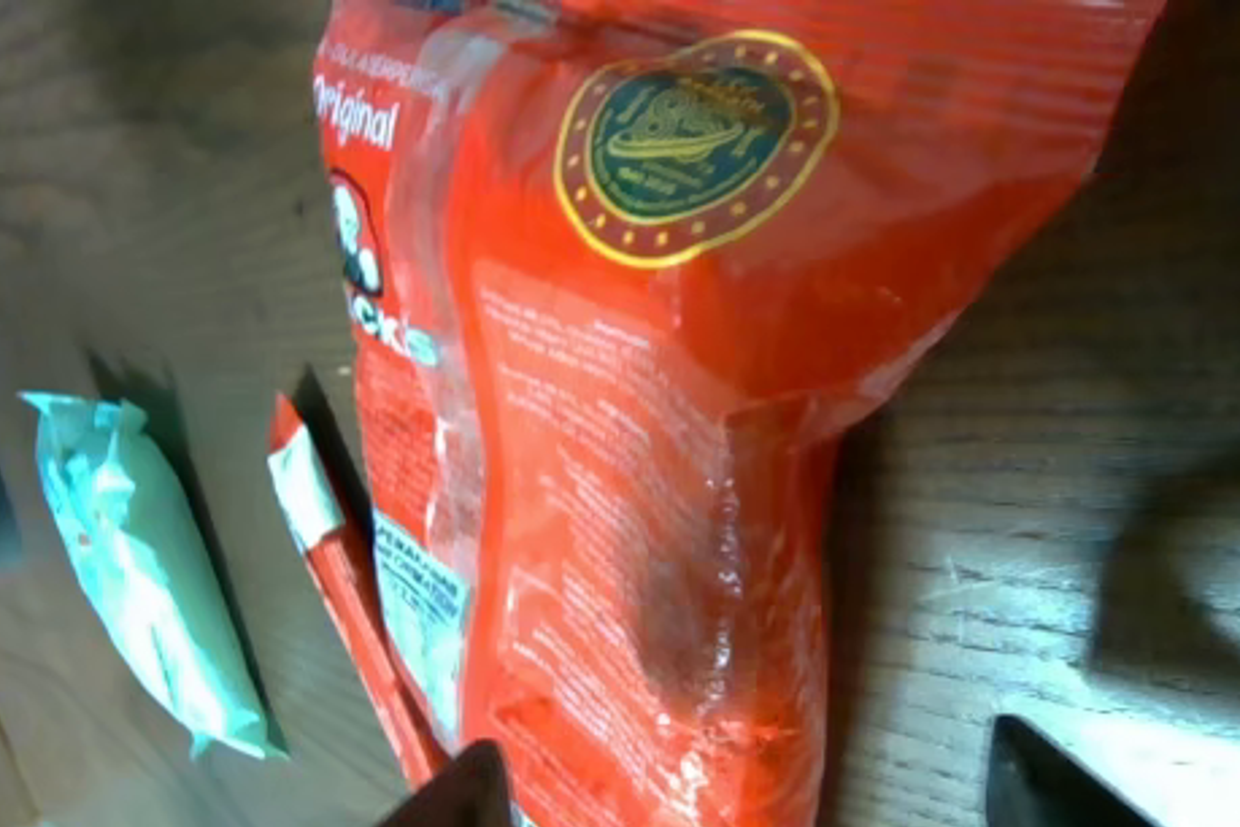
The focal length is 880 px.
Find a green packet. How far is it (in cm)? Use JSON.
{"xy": [114, 490], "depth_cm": 25.7}
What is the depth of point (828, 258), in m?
0.071
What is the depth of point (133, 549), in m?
0.262
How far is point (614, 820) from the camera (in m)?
0.113
